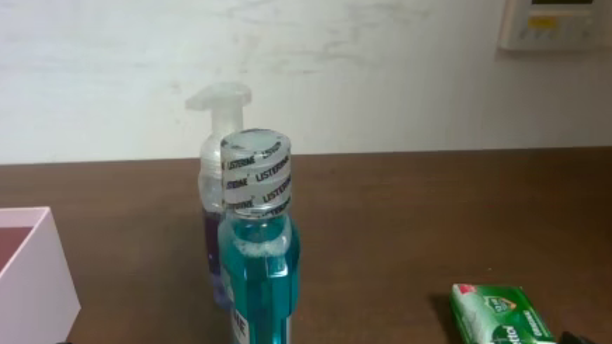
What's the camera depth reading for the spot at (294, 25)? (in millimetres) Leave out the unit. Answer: 574
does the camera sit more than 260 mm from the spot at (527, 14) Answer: Yes.
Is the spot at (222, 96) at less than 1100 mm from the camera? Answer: Yes.
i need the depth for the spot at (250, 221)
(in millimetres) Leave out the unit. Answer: 202
